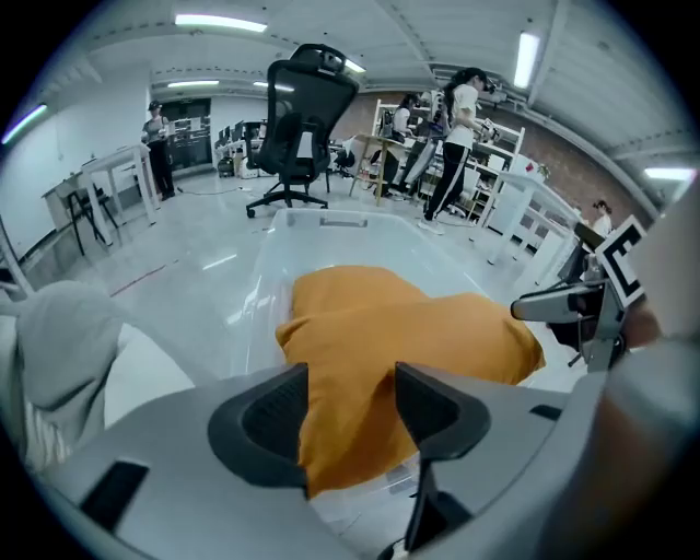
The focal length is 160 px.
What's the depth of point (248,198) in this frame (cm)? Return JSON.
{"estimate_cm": 150}
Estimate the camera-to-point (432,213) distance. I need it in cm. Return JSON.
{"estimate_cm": 135}
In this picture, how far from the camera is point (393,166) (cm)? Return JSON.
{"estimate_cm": 202}
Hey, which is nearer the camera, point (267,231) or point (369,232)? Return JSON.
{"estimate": "point (369,232)"}
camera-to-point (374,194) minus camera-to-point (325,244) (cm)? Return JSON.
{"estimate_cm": 178}
